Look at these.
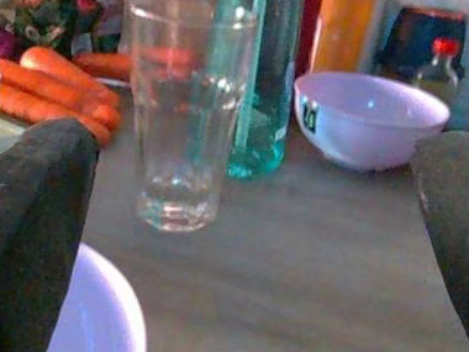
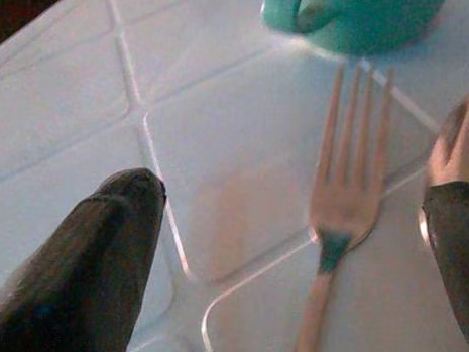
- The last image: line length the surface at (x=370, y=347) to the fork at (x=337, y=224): 37 millimeters
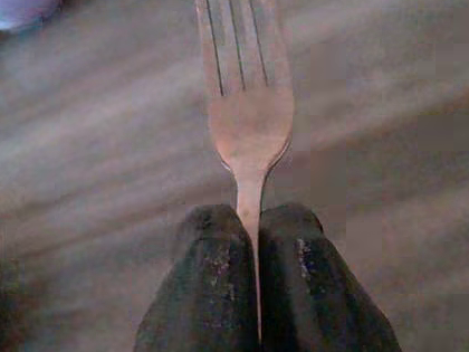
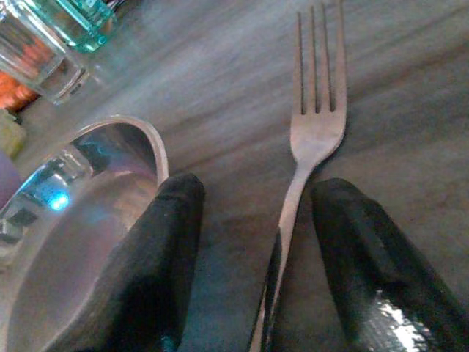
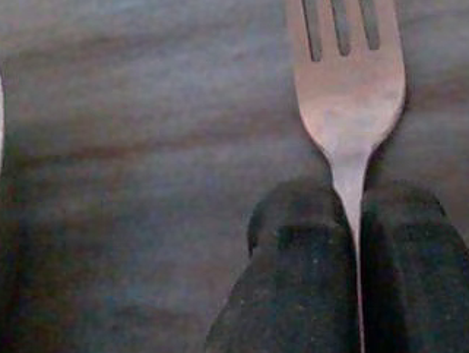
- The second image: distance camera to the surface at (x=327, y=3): 151 millimeters
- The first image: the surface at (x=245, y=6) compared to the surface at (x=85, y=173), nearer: The surface at (x=85, y=173)
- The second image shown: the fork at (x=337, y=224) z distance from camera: 123 millimeters
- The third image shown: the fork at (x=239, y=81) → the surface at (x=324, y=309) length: 74 millimeters
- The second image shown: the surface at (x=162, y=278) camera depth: 124 millimeters
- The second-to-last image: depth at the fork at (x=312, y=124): 116 millimeters
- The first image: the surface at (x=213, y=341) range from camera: 255 millimeters
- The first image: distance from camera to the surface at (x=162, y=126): 298 millimeters
